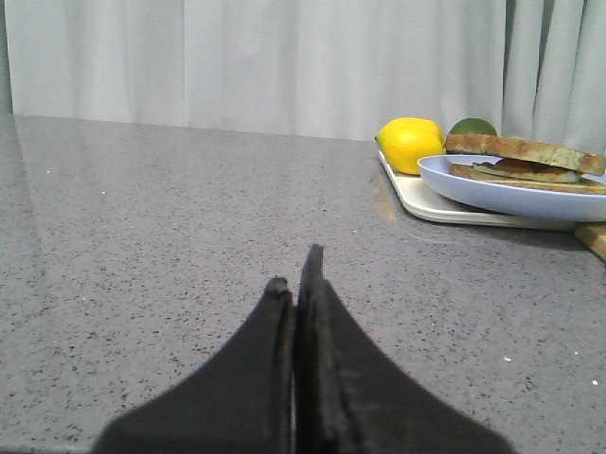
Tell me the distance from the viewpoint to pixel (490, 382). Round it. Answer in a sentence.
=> I'd estimate 9 in.
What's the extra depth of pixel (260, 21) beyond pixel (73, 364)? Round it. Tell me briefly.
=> Roughly 19 in.
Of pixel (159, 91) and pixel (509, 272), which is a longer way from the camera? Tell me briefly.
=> Farther: pixel (159, 91)
